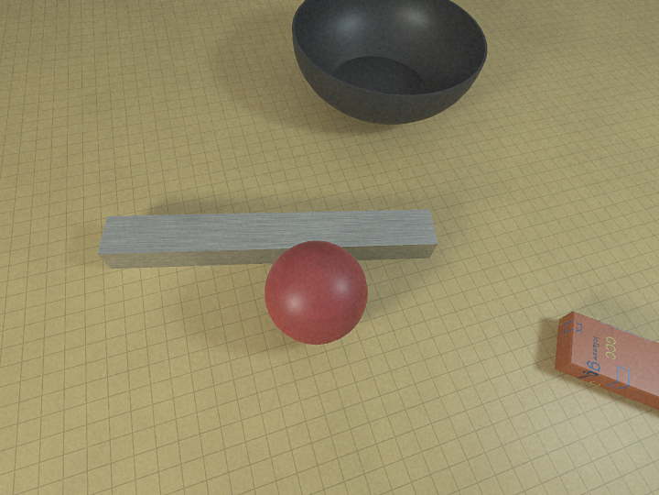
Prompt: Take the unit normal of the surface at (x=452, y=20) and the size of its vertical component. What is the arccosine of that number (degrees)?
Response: 82

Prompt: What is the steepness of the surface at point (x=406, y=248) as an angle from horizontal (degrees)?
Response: 88

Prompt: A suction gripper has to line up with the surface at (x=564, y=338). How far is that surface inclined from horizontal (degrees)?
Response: 90

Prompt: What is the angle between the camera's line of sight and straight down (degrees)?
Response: 30

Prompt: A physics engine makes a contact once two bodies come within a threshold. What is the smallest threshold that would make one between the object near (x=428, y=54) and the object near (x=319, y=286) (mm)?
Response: 112

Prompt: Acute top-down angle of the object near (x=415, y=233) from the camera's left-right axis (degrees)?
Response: 4

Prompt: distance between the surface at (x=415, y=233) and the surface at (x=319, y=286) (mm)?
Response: 92

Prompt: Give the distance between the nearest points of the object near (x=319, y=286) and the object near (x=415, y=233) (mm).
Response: 7

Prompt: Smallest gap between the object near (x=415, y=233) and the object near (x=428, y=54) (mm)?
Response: 72

